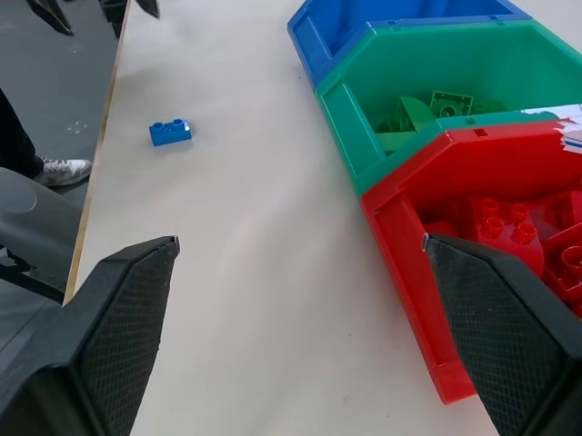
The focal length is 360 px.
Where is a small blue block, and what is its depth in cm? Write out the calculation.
Pixel: (176, 131)
Edge pixels: (151, 135), (189, 127)
Apparent size = sqrt((189 - 151)**2 + (135 - 127)**2) = 39 px
True size ~ 3.1 cm
Depth = focal length * true size / apparent size = 360 * 3.1 / 39 = 28.6 cm
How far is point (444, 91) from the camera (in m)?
0.30
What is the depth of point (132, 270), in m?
0.07
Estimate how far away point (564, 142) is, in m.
0.20
